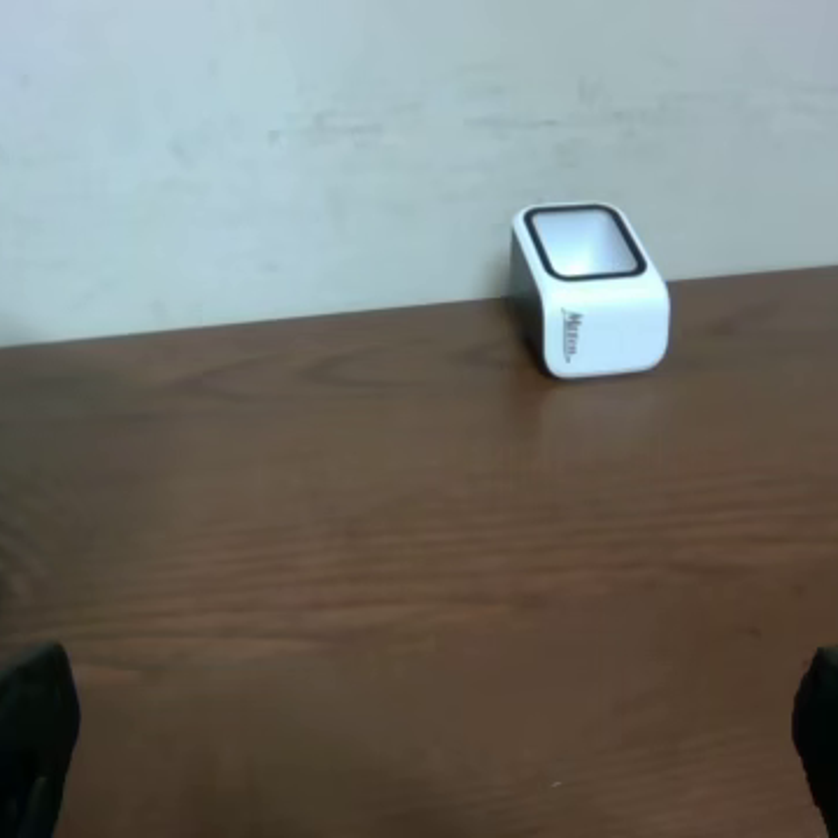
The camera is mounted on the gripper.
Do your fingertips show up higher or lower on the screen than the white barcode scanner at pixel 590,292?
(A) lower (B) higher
(A) lower
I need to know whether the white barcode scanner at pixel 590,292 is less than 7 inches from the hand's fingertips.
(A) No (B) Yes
(A) No
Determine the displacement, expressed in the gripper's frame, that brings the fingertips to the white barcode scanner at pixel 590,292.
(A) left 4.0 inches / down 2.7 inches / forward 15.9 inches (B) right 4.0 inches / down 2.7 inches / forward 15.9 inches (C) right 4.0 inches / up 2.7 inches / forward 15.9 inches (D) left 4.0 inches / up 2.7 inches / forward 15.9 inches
(B) right 4.0 inches / down 2.7 inches / forward 15.9 inches
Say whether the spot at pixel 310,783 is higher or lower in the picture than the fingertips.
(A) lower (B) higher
(A) lower
